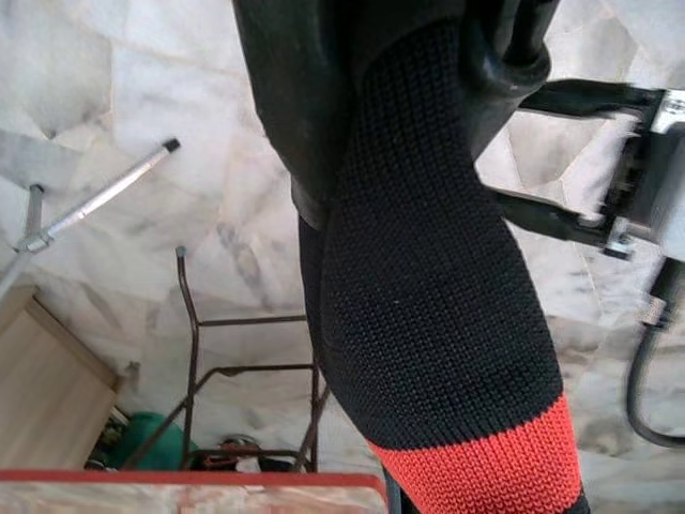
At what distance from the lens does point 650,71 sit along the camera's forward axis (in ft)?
2.73

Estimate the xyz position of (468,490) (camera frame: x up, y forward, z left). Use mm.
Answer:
(-34, 65, -19)

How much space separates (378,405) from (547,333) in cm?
2.8

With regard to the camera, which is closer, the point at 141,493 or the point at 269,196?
the point at 141,493

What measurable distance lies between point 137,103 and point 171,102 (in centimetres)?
8.0

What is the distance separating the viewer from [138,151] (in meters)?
1.01

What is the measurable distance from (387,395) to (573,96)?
17.7 centimetres

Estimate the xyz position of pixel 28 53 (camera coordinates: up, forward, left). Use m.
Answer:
(0.449, 0.888, 0.658)

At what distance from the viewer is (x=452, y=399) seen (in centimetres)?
6.0

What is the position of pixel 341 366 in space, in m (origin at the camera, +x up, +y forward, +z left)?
(-0.016, 0.068, 0.000)

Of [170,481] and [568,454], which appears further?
[170,481]

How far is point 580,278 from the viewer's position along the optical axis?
1.14 m

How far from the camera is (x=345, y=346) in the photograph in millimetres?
66

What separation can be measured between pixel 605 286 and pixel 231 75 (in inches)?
42.18

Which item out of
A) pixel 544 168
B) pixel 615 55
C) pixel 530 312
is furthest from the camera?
pixel 544 168

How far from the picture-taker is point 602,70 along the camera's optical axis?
0.84m

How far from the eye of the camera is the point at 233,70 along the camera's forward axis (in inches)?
34.41

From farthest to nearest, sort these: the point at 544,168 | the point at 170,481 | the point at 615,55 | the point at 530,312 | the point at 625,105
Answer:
the point at 544,168
the point at 615,55
the point at 170,481
the point at 625,105
the point at 530,312

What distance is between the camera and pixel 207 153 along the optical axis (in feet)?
3.28

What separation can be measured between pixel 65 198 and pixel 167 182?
1.012ft

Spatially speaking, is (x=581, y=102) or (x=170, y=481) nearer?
(x=581, y=102)

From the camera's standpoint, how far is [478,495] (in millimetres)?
65

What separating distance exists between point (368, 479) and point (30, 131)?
1.07 m
